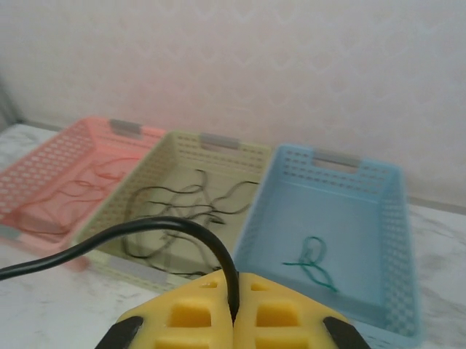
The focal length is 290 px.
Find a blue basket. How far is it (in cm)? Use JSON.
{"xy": [342, 200], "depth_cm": 52.3}
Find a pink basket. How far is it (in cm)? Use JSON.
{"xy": [52, 189], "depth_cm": 55.7}
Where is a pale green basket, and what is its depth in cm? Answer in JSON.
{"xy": [231, 161], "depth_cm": 56.1}
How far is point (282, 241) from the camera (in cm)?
45.9
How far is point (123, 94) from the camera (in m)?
0.616
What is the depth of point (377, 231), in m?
0.471
